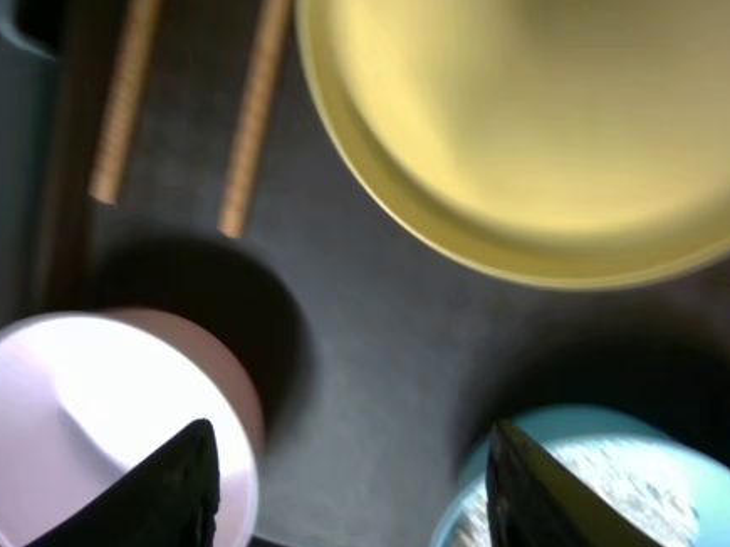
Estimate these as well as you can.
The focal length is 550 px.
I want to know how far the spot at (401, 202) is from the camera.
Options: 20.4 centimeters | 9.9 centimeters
20.4 centimeters

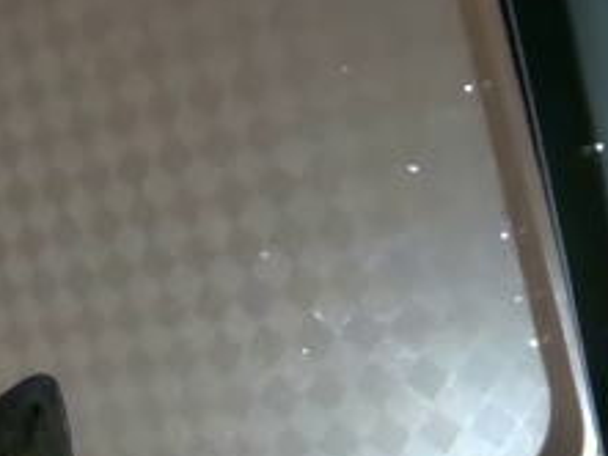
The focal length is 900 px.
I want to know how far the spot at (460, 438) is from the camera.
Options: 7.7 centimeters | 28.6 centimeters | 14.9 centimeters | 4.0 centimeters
28.6 centimeters

